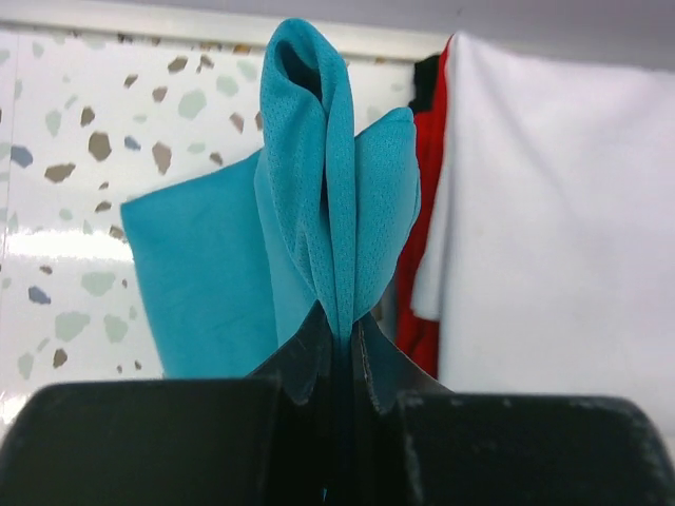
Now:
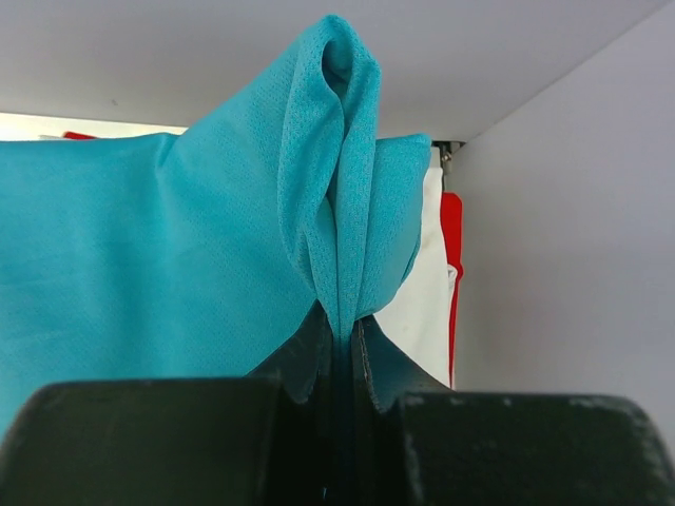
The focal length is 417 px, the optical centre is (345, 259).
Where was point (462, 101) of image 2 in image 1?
out of view
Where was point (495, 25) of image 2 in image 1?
out of view
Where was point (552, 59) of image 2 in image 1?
out of view
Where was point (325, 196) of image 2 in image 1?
moved
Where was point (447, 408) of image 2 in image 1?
on the gripper
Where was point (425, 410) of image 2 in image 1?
on the gripper
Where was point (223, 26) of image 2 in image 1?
out of view
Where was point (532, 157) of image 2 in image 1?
out of view
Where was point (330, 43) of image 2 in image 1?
moved
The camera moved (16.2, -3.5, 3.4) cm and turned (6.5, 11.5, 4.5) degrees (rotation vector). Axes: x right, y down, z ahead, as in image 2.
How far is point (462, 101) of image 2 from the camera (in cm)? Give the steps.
Same point in image 1: out of view, so can't triangulate
Estimated depth ≈ 29.2 cm
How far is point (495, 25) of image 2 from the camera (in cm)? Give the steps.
Same point in image 1: out of view, so can't triangulate
Estimated depth ≈ 21.1 cm
